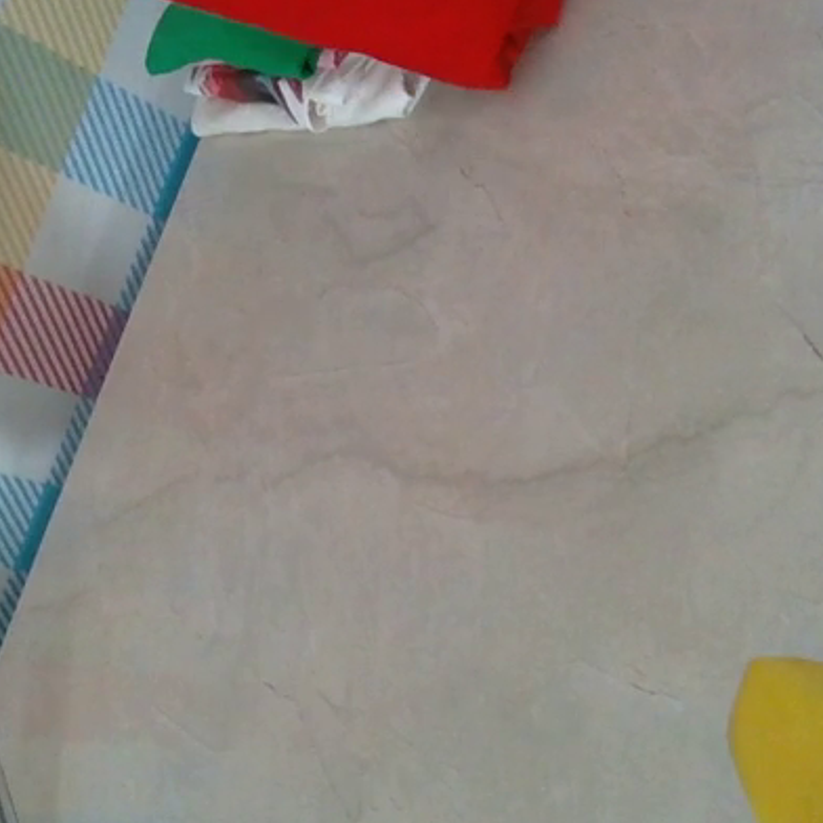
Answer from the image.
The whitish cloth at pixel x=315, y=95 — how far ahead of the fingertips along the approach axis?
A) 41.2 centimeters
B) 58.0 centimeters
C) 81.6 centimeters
A
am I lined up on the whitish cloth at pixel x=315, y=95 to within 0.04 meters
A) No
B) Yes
B
